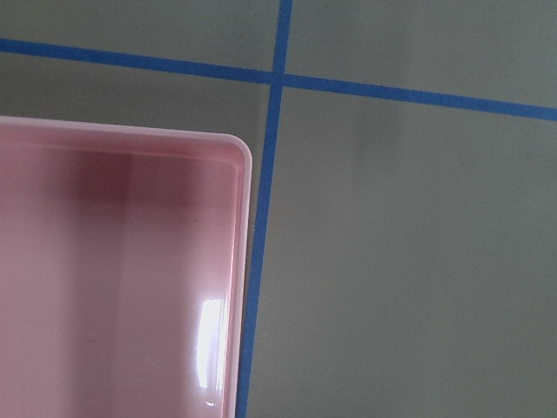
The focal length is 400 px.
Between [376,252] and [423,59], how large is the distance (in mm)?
169

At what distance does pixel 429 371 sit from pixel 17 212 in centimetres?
37.7

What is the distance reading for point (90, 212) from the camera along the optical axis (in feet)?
1.081

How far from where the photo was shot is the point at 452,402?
362 mm

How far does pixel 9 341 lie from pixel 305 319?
24.7 cm

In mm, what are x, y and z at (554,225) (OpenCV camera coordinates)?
(247, 17, 358)

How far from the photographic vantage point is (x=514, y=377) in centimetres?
36.5

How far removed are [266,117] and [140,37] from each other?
0.397ft

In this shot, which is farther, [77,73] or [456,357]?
[456,357]

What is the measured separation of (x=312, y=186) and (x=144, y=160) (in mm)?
141

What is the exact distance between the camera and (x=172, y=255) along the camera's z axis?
0.336 meters

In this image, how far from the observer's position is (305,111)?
1.106 feet

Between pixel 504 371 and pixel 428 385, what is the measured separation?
72 millimetres

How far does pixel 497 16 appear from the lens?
1.121 ft

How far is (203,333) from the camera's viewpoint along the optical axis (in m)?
0.341

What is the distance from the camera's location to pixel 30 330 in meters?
0.330

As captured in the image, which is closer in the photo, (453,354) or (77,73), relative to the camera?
(77,73)

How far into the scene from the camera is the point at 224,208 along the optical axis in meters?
0.336

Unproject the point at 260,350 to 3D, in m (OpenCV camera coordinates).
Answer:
(-0.016, 0.124, 0.348)

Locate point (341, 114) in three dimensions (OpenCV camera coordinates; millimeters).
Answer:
(53, -78, 339)
